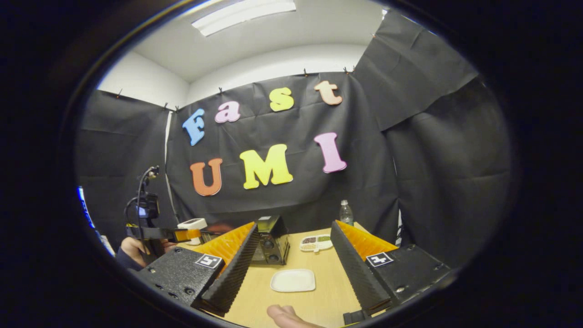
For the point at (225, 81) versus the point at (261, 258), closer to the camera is the point at (261, 258).
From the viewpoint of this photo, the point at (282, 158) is 1023 mm away.
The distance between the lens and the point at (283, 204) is 941 mm.
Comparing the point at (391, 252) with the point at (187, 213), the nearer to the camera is the point at (391, 252).
